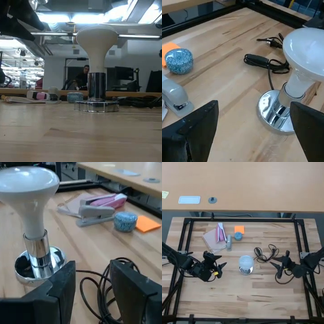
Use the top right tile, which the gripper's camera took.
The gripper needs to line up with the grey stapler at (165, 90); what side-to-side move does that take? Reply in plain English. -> 13cm to the left, more or less.
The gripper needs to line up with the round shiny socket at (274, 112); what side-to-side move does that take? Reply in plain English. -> 6cm to the right, more or less.
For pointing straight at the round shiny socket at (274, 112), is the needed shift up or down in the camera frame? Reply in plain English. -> Move the hand down.
